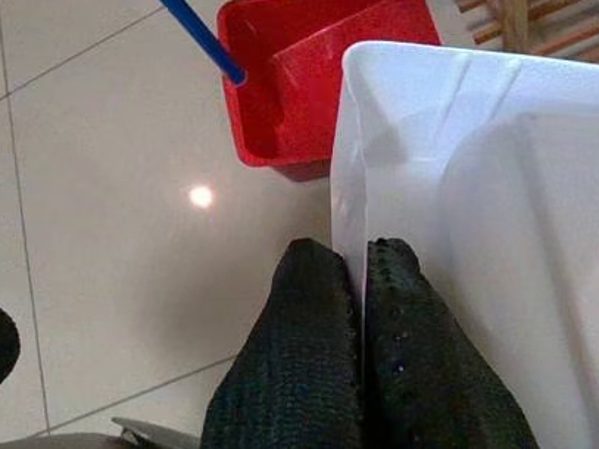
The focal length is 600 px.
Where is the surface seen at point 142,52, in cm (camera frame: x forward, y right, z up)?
(91.2, -24.3, 26.5)

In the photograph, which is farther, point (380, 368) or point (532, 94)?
point (532, 94)

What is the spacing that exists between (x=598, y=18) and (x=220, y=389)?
0.723m

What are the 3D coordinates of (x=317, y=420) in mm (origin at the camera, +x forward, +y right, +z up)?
(56, 2, -19)

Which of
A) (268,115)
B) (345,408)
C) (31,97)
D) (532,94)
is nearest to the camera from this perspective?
(345,408)

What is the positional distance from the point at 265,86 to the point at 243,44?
0.059 metres

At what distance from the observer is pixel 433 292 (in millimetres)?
76

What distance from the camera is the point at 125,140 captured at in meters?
0.878

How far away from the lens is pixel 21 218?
90.8 cm

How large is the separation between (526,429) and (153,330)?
2.489 feet

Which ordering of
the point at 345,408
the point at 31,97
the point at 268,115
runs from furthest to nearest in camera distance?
the point at 31,97
the point at 268,115
the point at 345,408

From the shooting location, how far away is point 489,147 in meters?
0.121

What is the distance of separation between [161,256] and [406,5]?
18.21 inches

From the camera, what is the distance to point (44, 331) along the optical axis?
0.836 metres

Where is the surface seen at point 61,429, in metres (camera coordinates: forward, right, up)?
(0.777, -0.310, -0.266)

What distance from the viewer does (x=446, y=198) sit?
12.1 cm

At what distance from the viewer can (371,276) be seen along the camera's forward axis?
0.079 metres

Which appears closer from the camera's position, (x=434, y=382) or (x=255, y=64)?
(x=434, y=382)

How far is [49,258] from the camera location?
2.851ft

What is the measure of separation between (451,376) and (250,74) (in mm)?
720

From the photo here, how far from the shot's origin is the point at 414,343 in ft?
0.216

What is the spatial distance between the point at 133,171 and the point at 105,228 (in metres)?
0.091

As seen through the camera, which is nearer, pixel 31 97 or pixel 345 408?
pixel 345 408
